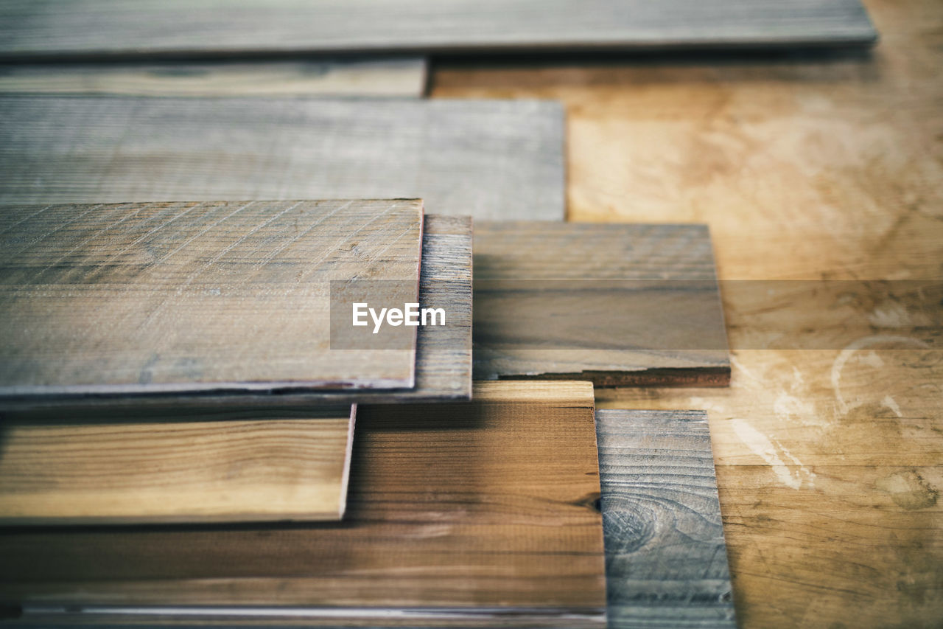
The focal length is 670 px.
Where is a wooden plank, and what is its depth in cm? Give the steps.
Pixel: (597, 303)
Opposite edges: (474, 292), (721, 316)
Apparent span = sqrt((721 - 474)^2 + (316 - 292)^2) = 248 px
Physical span: about 17.0 cm
Distance from the camera = focal length * physical span / apparent span = 670 * 17.0 / 248 = 45.9 cm
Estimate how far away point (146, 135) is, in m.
0.545
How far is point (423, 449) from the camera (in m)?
0.388
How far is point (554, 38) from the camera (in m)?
0.595
